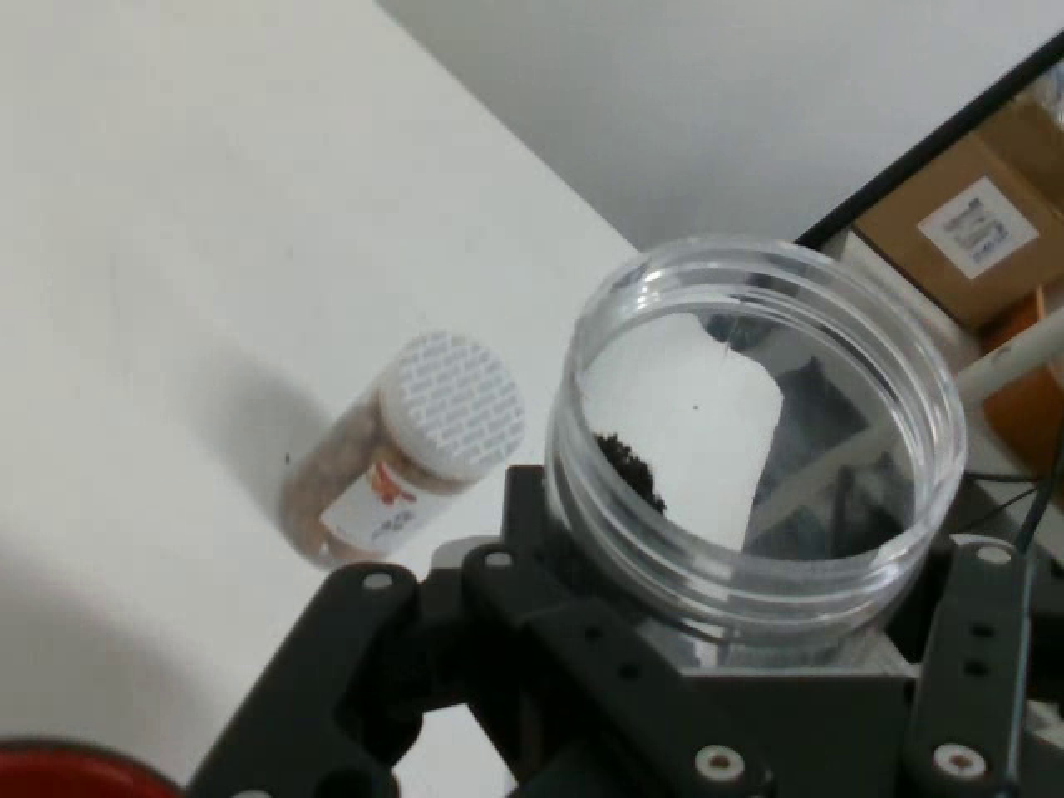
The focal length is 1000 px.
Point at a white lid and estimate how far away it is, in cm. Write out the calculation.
Pixel: (453, 411)
Edge pixels: (401, 354), (504, 457)
Size in the image = √((504 − 401)² + (457 − 354)²) = 146 px
Physical size ≈ 6.1 cm
Distance = focal length × physical size ÷ size in the image = 1000 × 6.1 ÷ 146 = 41.8 cm
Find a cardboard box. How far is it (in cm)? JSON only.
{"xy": [970, 228], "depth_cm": 123.5}
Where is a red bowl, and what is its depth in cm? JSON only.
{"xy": [39, 768], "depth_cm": 31.8}
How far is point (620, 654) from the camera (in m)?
0.112
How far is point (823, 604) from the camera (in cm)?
14.7
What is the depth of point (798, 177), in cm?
111.6
